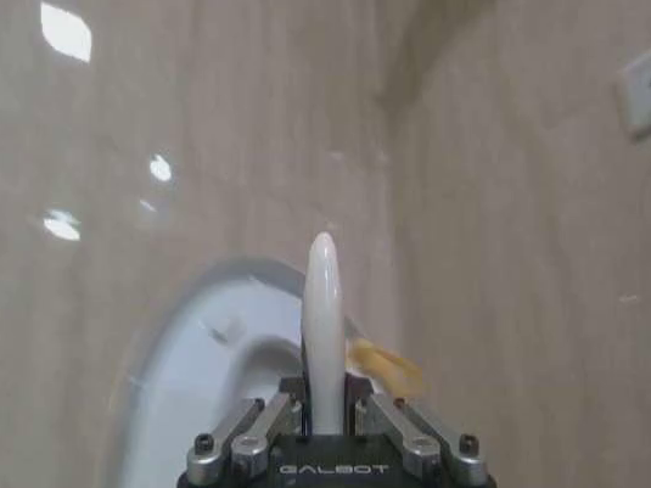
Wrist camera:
Question: Ranking the spot at pixel (357, 307) and the spot at pixel (73, 89) by distance from the camera, which comes out farther?
Answer: spot at pixel (357, 307)

Question: How far is the spot at pixel (599, 480) from me, looking through this camera in cm? Just the number.
Answer: 58.3

Question: Looking at this photo, is the spot at pixel (641, 163) farther from the camera than the spot at pixel (189, 269)? True or false?
Answer: false

Question: Could you estimate how far the spot at pixel (248, 181) is from the camera in cm? Just the number.
Answer: 85.8

Question: Measure the straight-line distance from the spot at pixel (248, 181) to the spot at pixel (189, 269). I need it in cm. Just the number.
Answer: 20.4

Question: What distance separates the spot at pixel (630, 290) from the camera in cm? Just the number.
Answer: 59.2

Question: Straight-line distance, the spot at pixel (630, 290) to the spot at pixel (357, 307) in cm? Just the number.
Answer: 51.6

